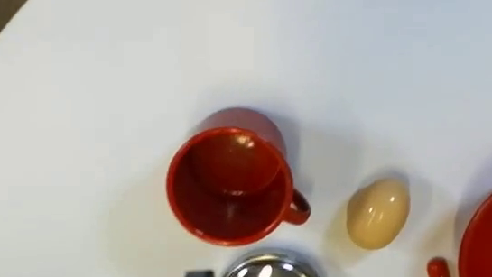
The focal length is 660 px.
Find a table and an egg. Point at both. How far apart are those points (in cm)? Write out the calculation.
Table: at (97, 78), depth ≈ 53.6 cm
Egg: at (379, 215), depth ≈ 52.7 cm
Gap in the image plane ≈ 25.2 cm
Depth gap = 53.6 - 52.7 = 0.9 cm
Distance = √(gap in the image plane² + depth gap²) = √(25.2² + 0.9²) = 25.2 cm
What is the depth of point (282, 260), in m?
0.57
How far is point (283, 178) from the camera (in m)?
0.52
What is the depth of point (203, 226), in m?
0.51
